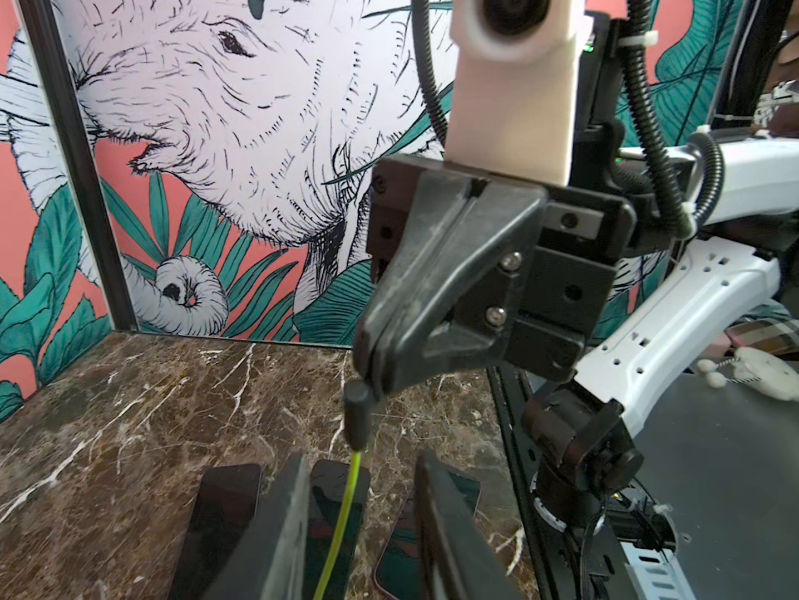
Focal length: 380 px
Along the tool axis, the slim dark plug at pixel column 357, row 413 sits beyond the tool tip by 0.6 cm.
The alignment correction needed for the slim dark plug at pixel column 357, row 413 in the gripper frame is 0.1 cm left and 1.1 cm up.
